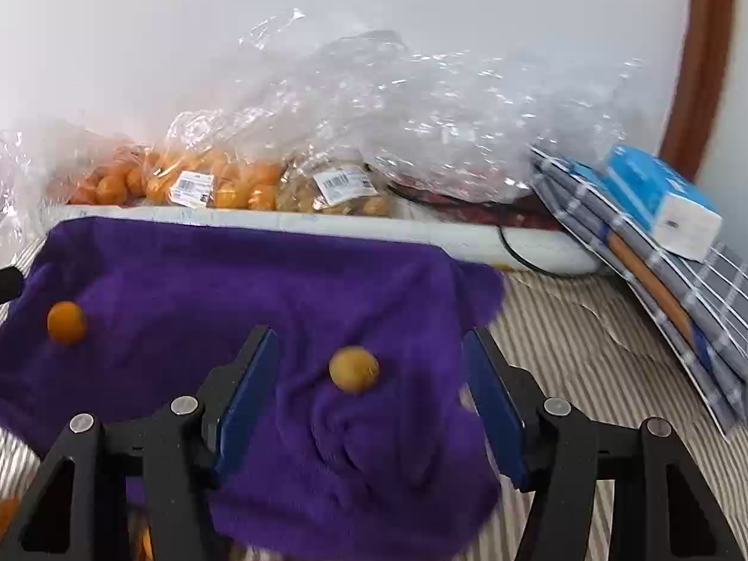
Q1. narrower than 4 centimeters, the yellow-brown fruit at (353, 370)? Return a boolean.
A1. true

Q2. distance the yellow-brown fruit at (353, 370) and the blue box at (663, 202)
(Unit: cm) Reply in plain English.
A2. A straight line from the yellow-brown fruit at (353, 370) to the blue box at (663, 202) would be 30.1 centimeters long.

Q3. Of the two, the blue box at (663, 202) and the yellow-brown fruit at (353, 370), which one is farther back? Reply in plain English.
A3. Looking at the blue box at (663, 202) and the yellow-brown fruit at (353, 370), the one further back is the blue box.

